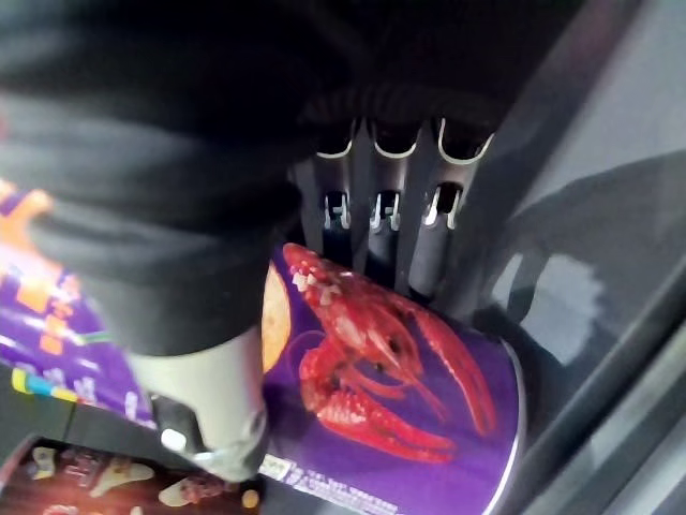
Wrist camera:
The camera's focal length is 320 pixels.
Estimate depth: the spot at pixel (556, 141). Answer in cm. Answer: 14.2
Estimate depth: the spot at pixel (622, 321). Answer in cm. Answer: 10.7
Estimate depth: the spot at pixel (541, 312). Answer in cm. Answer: 13.0
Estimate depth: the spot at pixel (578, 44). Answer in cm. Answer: 14.3
